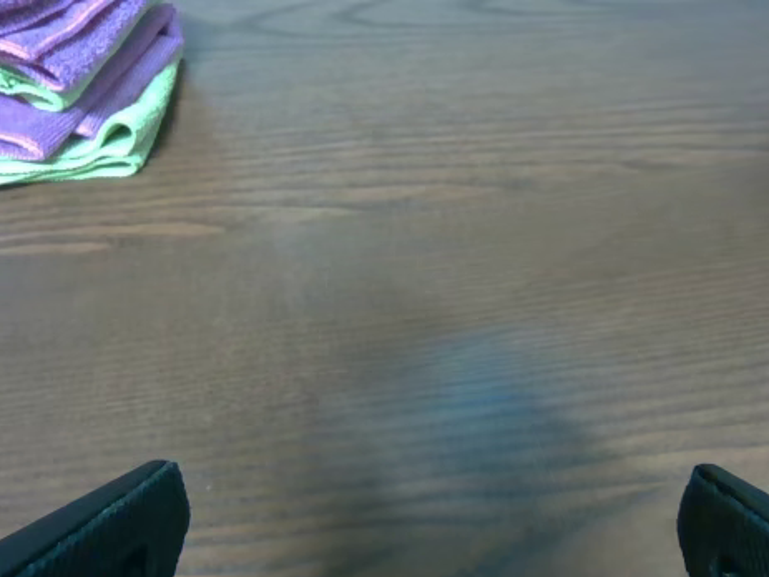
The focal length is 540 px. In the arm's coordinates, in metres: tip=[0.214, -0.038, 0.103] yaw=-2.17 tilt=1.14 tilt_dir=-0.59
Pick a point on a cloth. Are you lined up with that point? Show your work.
Cloth: at (110, 155)
Spot straight below the gripper: below the image
Offset right in the image ≈ -0.187 m
Offset up in the image ≈ 0.228 m
Image right, in the arm's axes = (cos(yaw), sin(yaw)) = (cos(-2.17), sin(-2.17)) = (-0.564, -0.826)
Image up, in the arm's axes = (-sin(yaw), cos(yaw)) = (0.826, -0.564)
Move = offset right × image right + offset up × image up = -0.187 × (-0.564, -0.826) + 0.228 × (0.826, -0.564) = (0.294, 0.026) m
Goal = tip + move = (0.214, -0.038) + (0.294, 0.026) = (0.508, -0.012) m
Distance to move = √(0.294² + 0.026²) = 0.295 m
Lined up (within 0.02 m)? 0.295 ≥ 0.02, so no
